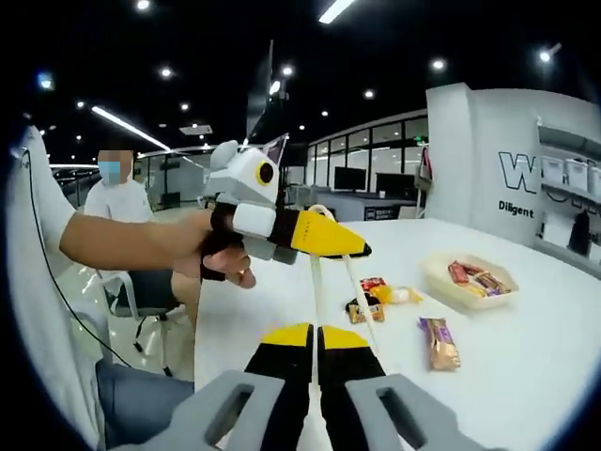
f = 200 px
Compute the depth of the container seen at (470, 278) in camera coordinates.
Maybe 1.0ft.

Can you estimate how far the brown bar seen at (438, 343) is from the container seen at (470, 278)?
The distance is about 0.8ft.

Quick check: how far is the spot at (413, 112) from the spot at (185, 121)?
Somewhere around 16.5ft.

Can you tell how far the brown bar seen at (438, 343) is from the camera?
Depth: 0.5ft.

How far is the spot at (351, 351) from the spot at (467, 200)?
Close to 8.8ft.

